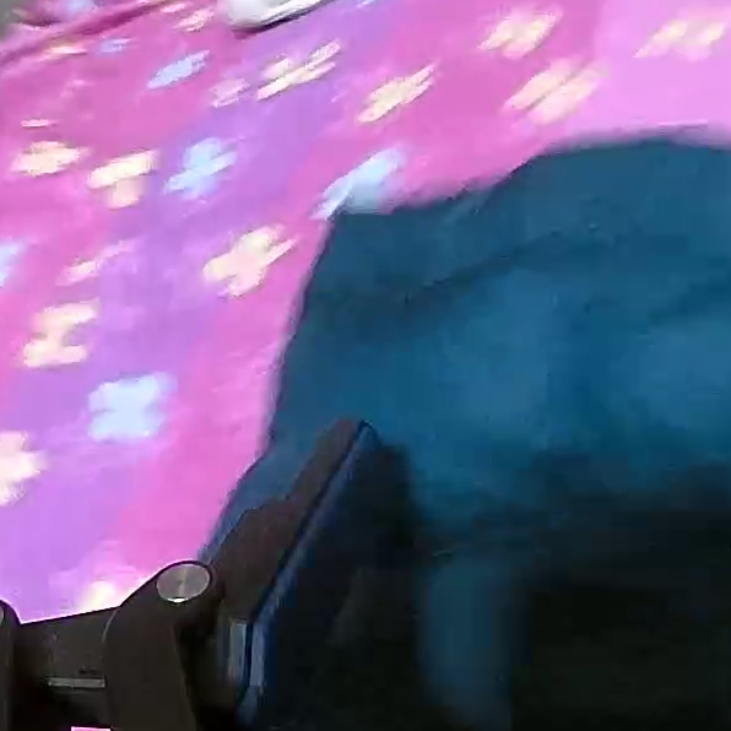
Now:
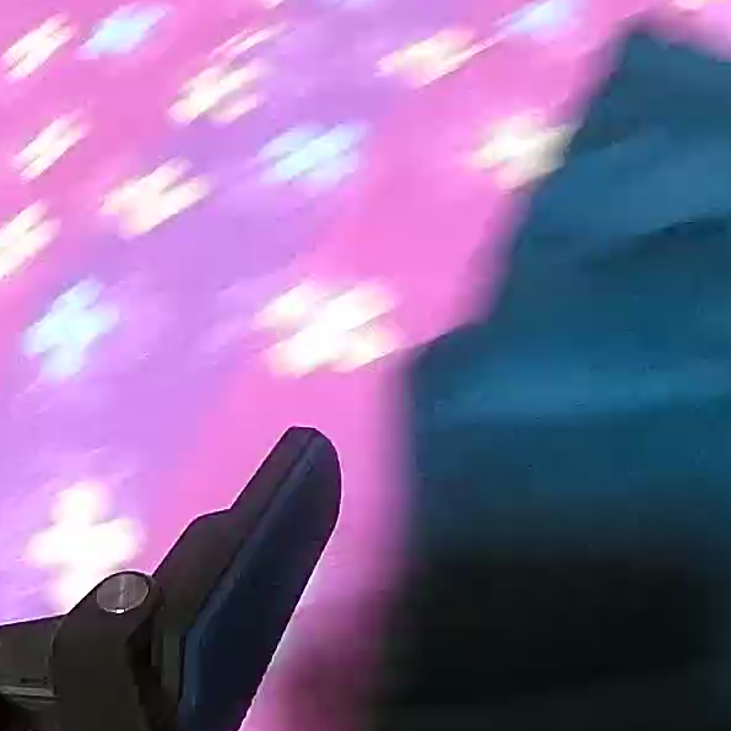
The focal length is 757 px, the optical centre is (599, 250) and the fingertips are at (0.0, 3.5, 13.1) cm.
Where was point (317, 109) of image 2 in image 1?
[138, 347]
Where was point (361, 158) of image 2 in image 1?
[171, 404]
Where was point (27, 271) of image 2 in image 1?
out of view
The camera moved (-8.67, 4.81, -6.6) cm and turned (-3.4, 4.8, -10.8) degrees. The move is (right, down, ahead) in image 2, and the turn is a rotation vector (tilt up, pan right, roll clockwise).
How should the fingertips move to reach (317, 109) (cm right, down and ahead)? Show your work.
Same point in image 1: (138, 347)
Lens distortion: too large to triangulate
Estimated depth ≈ 31.5 cm
Right of the camera ≈ -12.5 cm
Down from the camera ≈ -6.2 cm
Offset = (right, down, depth) - fingertips = (-12.5, -6.2, 31.5) - (0.0, 3.5, 13.1) = (-12.5, -9.7, 18.4) cm
Would the fingertips close on that exact spot? no
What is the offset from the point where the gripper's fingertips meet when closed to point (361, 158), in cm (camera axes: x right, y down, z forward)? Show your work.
Same point in image 1: (171, 404)
Lens distortion: too large to triangulate
Estimated depth ≈ 29.5 cm
Right of the camera ≈ -9.7 cm
Down from the camera ≈ -3.7 cm
Offset = (right, down, depth) - fingertips = (-9.7, -3.7, 29.5) - (0.0, 3.5, 13.1) = (-9.7, -7.2, 16.4) cm
Would the fingertips close on that exact spot? no
